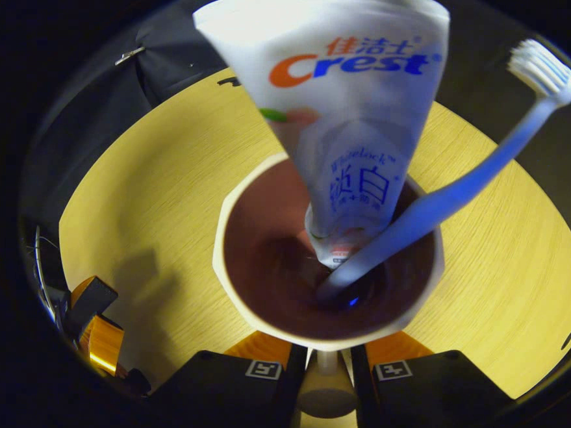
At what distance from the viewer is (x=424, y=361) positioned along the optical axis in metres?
0.05

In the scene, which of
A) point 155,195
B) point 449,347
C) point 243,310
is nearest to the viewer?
point 243,310

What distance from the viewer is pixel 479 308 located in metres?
0.11

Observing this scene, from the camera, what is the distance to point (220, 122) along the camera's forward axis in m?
0.26

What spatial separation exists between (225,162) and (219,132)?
0.215ft

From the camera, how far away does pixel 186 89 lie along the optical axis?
351 millimetres

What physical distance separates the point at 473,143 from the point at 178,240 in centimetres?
37.3

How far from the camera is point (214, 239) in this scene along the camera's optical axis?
0.628 feet

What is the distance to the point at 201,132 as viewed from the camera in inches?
10.37

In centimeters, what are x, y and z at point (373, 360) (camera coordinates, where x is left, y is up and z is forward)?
(-3.4, -7.5, 6.4)

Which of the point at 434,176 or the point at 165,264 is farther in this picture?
the point at 165,264

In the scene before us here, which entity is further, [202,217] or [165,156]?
[165,156]

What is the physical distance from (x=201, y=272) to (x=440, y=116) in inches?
13.80

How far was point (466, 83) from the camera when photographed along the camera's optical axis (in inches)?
4.79

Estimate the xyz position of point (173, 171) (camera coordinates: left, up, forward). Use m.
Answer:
(0.151, 0.062, 0.243)

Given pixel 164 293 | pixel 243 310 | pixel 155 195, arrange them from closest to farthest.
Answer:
pixel 243 310, pixel 164 293, pixel 155 195

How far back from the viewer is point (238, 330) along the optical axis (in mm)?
154

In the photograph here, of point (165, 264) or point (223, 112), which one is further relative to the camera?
point (223, 112)

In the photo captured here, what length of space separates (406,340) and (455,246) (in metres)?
0.12

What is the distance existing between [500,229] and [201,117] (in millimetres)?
433

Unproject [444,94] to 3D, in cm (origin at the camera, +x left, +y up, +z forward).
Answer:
(-19.6, 18.6, 16.9)

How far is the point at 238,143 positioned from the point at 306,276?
0.611ft

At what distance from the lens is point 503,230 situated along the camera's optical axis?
0.406 ft
